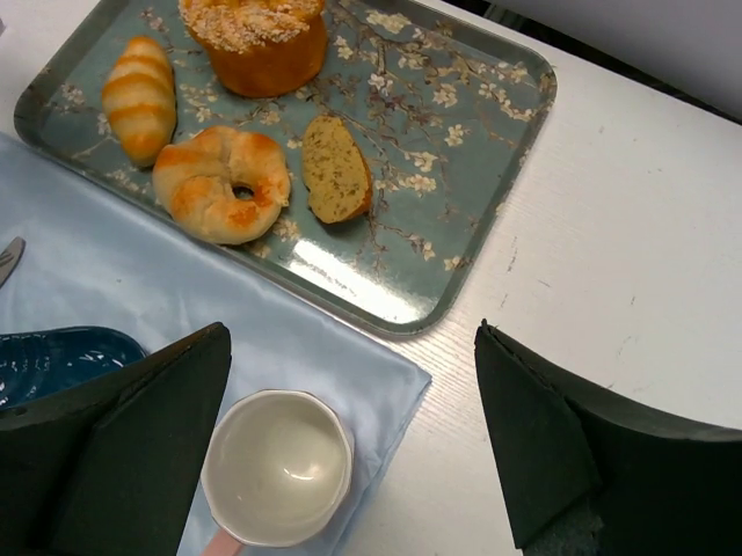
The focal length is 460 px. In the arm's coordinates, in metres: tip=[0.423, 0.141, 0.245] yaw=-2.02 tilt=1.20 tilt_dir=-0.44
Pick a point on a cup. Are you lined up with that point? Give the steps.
Cup: at (278, 469)
Going straight down, the gripper lands at: (367, 392)
Error right in the picture ≈ -0.064 m
Error up in the picture ≈ -0.058 m
Picture right, in the arm's axes = (cos(yaw), sin(yaw)) = (cos(-2.02), sin(-2.02)) = (-0.434, -0.901)
Picture up, in the arm's axes = (-sin(yaw), cos(yaw)) = (0.901, -0.434)
Move = error right * picture right + error up * picture up = -0.064 * (-0.434, -0.901) + (-0.058) * (0.901, -0.434) = (-0.024, 0.083) m
Target = tip + move = (0.423, 0.141) + (-0.024, 0.083) = (0.399, 0.224) m
Distance to move = sqrt((-0.024)^2 + 0.083^2) = 0.086 m
Lined up (within 0.02 m)? 0.086 >= 0.02, so no
